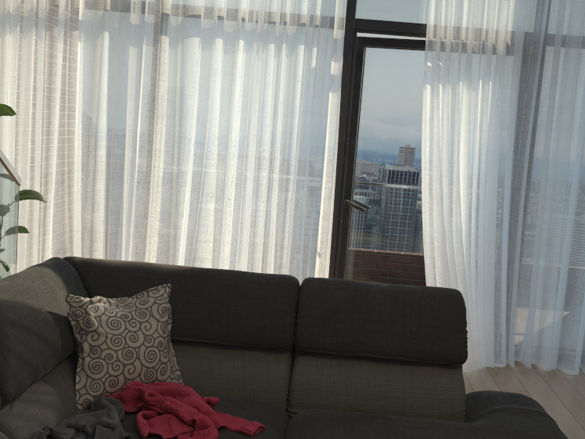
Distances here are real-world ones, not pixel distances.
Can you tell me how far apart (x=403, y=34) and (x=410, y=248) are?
1384 millimetres

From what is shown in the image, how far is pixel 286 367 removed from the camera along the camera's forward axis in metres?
2.57

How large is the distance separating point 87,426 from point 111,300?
533 millimetres

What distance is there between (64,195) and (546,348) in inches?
121

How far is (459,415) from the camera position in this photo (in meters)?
2.48

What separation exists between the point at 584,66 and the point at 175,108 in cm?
242

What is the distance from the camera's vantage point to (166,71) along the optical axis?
4.17 meters

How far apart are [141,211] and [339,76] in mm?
1451

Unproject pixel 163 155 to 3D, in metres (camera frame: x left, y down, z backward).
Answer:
(0.77, -0.39, -4.20)

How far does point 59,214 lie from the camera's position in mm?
4290

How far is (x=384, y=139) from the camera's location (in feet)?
14.9

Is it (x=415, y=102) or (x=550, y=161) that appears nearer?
(x=550, y=161)

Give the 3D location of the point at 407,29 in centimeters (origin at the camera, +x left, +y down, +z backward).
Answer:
(-71, -117, -424)

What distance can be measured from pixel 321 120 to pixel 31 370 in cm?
250

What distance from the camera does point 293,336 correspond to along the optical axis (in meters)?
2.60

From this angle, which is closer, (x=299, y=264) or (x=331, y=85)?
(x=331, y=85)

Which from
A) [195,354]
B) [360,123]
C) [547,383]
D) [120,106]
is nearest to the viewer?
[195,354]

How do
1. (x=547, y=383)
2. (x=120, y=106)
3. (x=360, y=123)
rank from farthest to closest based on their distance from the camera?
(x=360, y=123) > (x=120, y=106) > (x=547, y=383)

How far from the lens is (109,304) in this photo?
8.15 feet

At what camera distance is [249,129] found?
4.28 metres

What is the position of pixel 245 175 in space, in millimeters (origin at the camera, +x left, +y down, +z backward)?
(292, -272, -4314)

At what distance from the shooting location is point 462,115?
4.06 m
